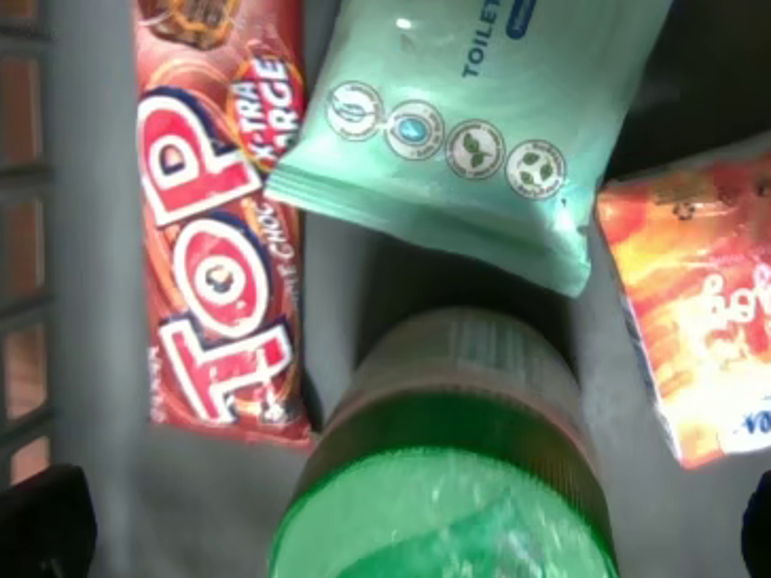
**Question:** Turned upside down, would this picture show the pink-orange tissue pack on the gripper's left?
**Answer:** Yes

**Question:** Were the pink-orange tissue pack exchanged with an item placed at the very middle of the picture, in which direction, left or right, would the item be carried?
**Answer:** Right

